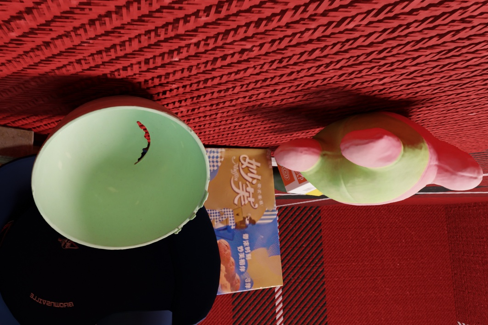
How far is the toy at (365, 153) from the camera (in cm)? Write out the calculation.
Edges: (275, 151), (482, 179)
Real span ≈ 22.6 cm
Span in the image = sqrt((482 - 275)^2 + (179 - 151)^2) = 209 px
Focal length ≈ 420 px
Distance from the camera = focal length * real span / span in the image = 420 * 22.6 / 209 = 45.4 cm
